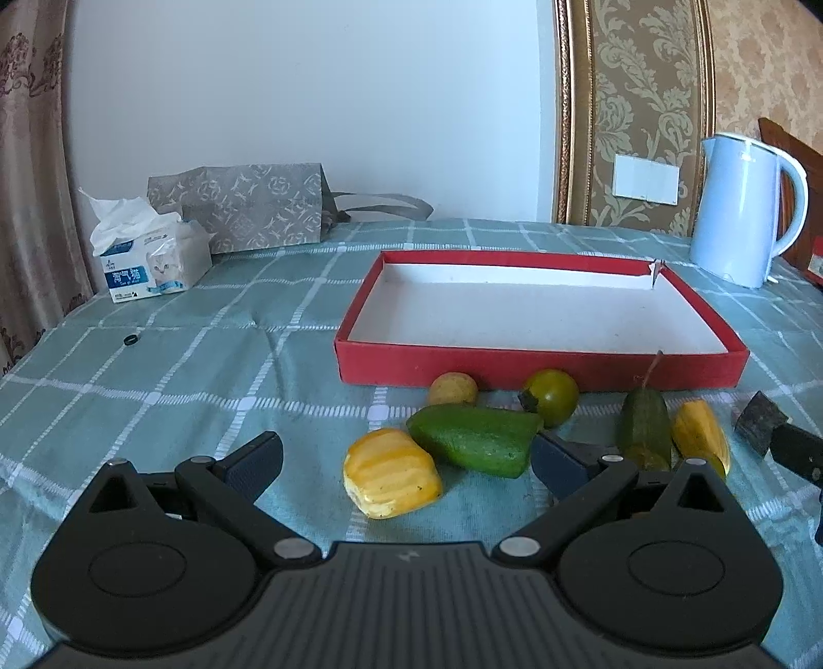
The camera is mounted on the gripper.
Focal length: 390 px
Question: Hey, can you tell me if the yellow ridged fruit seen at (391,472) is narrower than 6 cm?
Answer: Yes.

Question: In terms of the image's left and right, which way does the red tray seen at (540,366) go to reach the yellow ridged fruit seen at (391,472)?
Answer: Left.

Question: Looking through the camera, how would the red tray seen at (540,366) have to move, left/right, up/down and forward/back, to end up at the green wedge seen at (476,444)? Give it in centimeters.
Answer: Left by 5.0 cm; down by 3.4 cm; back by 5.2 cm.

